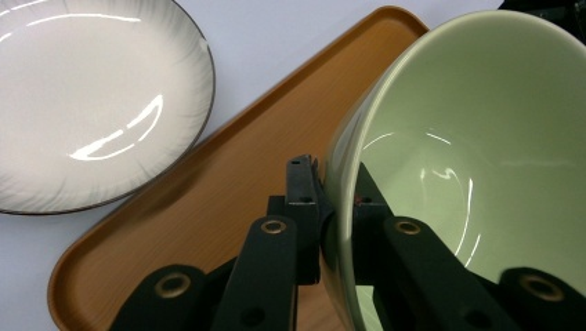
**Depth estimate for the plate at (97, 104), please. Measure in cm. Leave out the unit.**
21

**Okay, how far behind the spot at (391, 163) does the spot at (71, 262) sit? Measure in cm. Leave out the unit.**
5

**The spot at (83, 224) vs the spot at (355, 76): is the first one nearer the camera?**
yep

**is the camera less than 30 cm away from the spot at (162, 82)**
yep

**Depth reading at the spot at (194, 179)? Measure in cm. Leave out the unit.**
22

